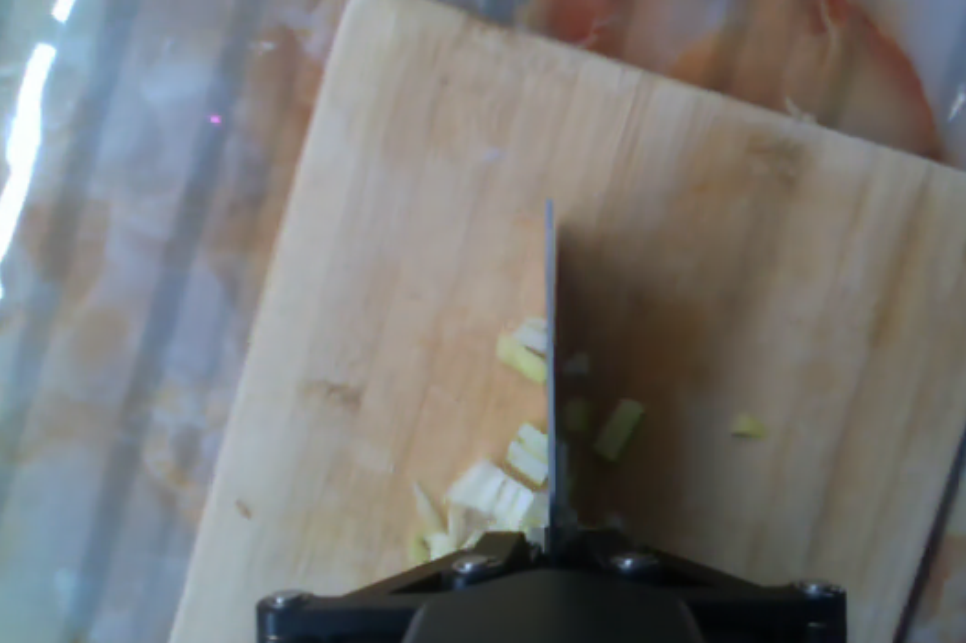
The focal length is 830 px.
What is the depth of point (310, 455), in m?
0.273
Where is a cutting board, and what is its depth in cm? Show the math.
Pixel: (789, 264)
Opposite edges: (260, 312), (933, 510)
Span in pixels = √((933 - 260)² + (510 - 312)²) = 702 px
Actual span ≈ 23.4 cm
Depth = focal length × actual span / span in pixels = 830 × 23.4 / 702 = 27.7 cm
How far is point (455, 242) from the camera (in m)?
0.270
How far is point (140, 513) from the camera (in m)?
0.291
